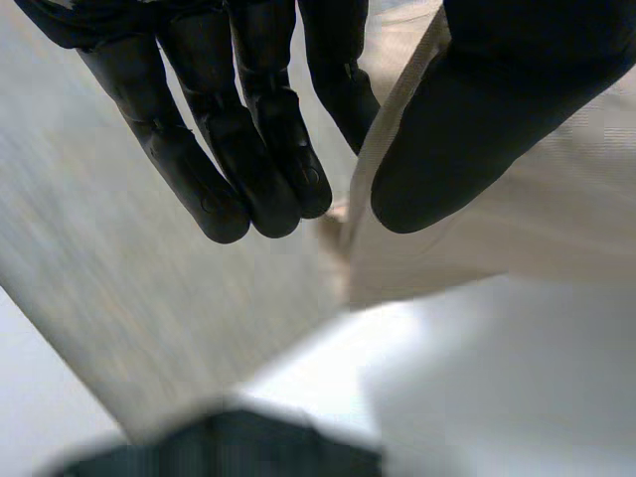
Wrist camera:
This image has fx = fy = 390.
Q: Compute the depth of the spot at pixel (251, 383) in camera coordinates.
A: 59.8 cm.
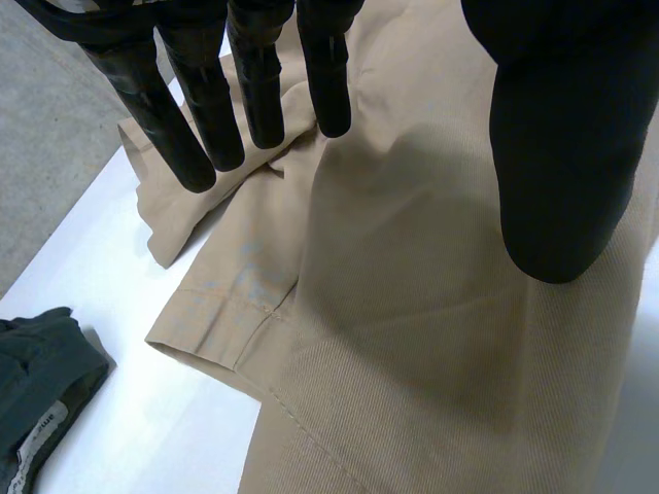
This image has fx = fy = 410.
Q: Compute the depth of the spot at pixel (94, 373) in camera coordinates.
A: 27.6 cm.
